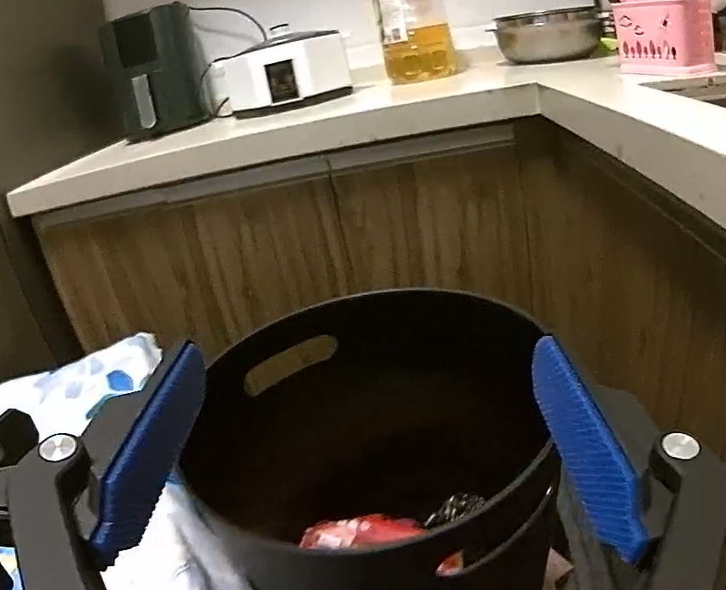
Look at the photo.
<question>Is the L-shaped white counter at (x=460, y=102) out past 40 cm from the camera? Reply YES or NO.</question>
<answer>YES</answer>
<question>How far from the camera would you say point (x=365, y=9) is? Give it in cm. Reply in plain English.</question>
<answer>The z-distance from the camera to point (x=365, y=9) is 113.2 cm.</answer>
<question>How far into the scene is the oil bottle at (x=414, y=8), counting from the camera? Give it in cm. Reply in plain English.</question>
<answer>The distance between the lens and the oil bottle at (x=414, y=8) is 94.6 cm.</answer>
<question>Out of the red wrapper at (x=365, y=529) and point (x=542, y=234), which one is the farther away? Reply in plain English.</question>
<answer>Between the red wrapper at (x=365, y=529) and point (x=542, y=234), the one lying at greater depth is point (x=542, y=234).</answer>
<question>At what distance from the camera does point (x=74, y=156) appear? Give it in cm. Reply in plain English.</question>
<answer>From the lens, point (x=74, y=156) is about 104.1 cm away.</answer>
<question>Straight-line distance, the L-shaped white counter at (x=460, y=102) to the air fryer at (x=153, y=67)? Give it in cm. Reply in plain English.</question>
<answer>From the L-shaped white counter at (x=460, y=102) to the air fryer at (x=153, y=67) it is 71.9 cm.</answer>
